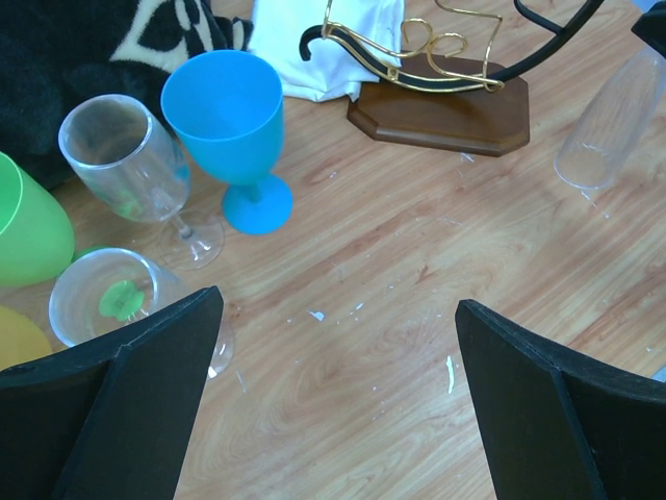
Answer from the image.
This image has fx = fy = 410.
Q1. How far from the white cloth at pixel <331, 75> is the blue goblet at pixel <223, 98>? Reply in plain English.
A1. ~19 cm

Q2. Of the green cup and the blue goblet, which sits deeper in the scene? Reply in plain English.
A2. The blue goblet is the farther one.

Q3. will need to grip the blue goblet, how wide is it
Reply in plain English.
A3. Around 7 cm, I'd say.

Q4. Along the viewing direction, how far away is the white cloth at pixel <331, 75>? Reply in plain English.
A4. About 48 cm from the camera.

